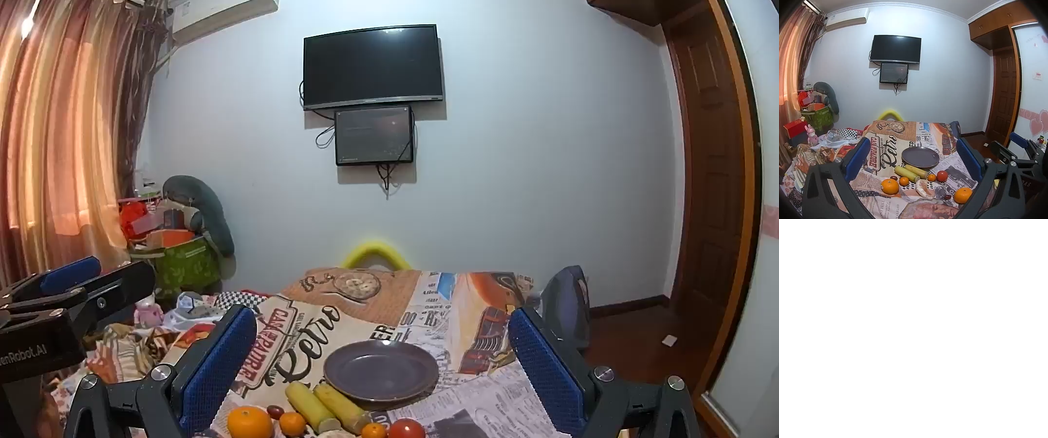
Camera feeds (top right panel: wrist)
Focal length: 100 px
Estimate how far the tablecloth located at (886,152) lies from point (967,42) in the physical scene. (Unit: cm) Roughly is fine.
217
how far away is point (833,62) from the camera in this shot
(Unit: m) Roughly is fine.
1.17
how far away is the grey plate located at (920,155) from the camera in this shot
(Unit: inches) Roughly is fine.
20
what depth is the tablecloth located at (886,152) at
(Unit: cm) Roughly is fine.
49
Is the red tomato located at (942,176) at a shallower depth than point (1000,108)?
yes
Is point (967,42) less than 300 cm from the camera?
yes
